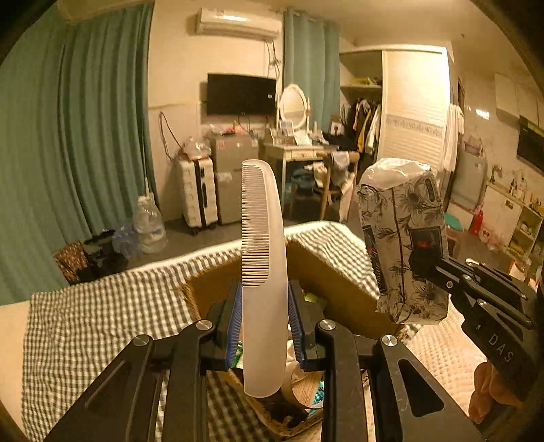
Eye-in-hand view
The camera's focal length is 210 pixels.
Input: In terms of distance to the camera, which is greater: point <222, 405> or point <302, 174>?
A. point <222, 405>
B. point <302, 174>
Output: B.
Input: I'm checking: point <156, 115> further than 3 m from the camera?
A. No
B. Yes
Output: A.
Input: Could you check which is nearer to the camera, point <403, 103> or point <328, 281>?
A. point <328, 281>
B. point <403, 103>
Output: A.
